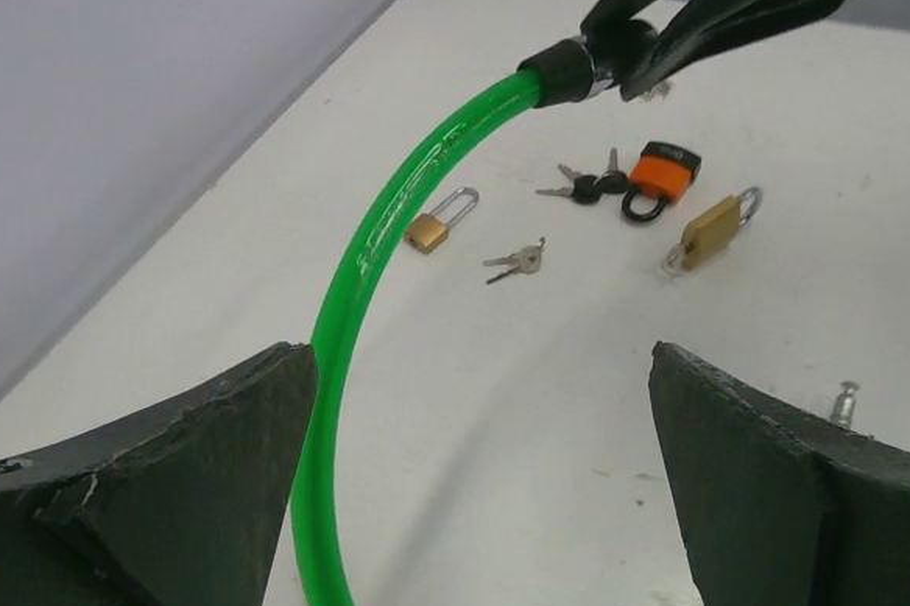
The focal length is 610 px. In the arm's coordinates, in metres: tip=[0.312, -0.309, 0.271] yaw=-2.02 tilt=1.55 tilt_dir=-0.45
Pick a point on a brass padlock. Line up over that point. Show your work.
Brass padlock: pixel (426, 232)
Going straight down, the gripper lands at: (552, 588)
Gap right in the picture ≈ -0.083 m
Gap up in the picture ≈ 0.259 m
Picture right, in the arm's axes = (cos(yaw), sin(yaw)) = (cos(-2.02), sin(-2.02)) = (-0.434, -0.901)
Picture up, in the arm's axes = (-sin(yaw), cos(yaw)) = (0.901, -0.434)
Move = gap right × picture right + gap up × picture up = -0.083 × (-0.434, -0.901) + 0.259 × (0.901, -0.434) = (0.269, -0.038) m
Goal = tip + move = (0.312, -0.309) + (0.269, -0.038) = (0.581, -0.347) m
Length of the move = √(0.269² + (-0.038)²) = 0.272 m
Already lined up (within 0.02 m)? 0.272 ≥ 0.02, so no
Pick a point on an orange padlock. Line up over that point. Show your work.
Orange padlock: pixel (666, 170)
Going straight down, the gripper lands at: (552, 588)
Gap right in the picture ≈ 0.109 m
Gap up in the picture ≈ 0.289 m
Picture right, in the arm's axes = (cos(yaw), sin(yaw)) = (cos(-2.02), sin(-2.02)) = (-0.434, -0.901)
Picture up, in the arm's axes = (-sin(yaw), cos(yaw)) = (0.901, -0.434)
Move = gap right × picture right + gap up × picture up = 0.109 × (-0.434, -0.901) + 0.289 × (0.901, -0.434) = (0.213, -0.224) m
Goal = tip + move = (0.312, -0.309) + (0.213, -0.224) = (0.525, -0.533) m
Length of the move = √(0.213² + (-0.224)²) = 0.309 m
Already lined up (within 0.02 m)? 0.309 ≥ 0.02, so no
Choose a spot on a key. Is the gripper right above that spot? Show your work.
Key: pixel (613, 181)
Going straight down, the gripper lands at: (552, 588)
Gap right in the picture ≈ 0.070 m
Gap up in the picture ≈ 0.297 m
Picture right, in the arm's axes = (cos(yaw), sin(yaw)) = (cos(-2.02), sin(-2.02)) = (-0.434, -0.901)
Picture up, in the arm's axes = (-sin(yaw), cos(yaw)) = (0.901, -0.434)
Move = gap right × picture right + gap up × picture up = 0.070 × (-0.434, -0.901) + 0.297 × (0.901, -0.434) = (0.237, -0.192) m
Goal = tip + move = (0.312, -0.309) + (0.237, -0.192) = (0.549, -0.501) m
Length of the move = √(0.237² + (-0.192)²) = 0.305 m
Lined up (within 0.02 m)? 0.305 ≥ 0.02, so no
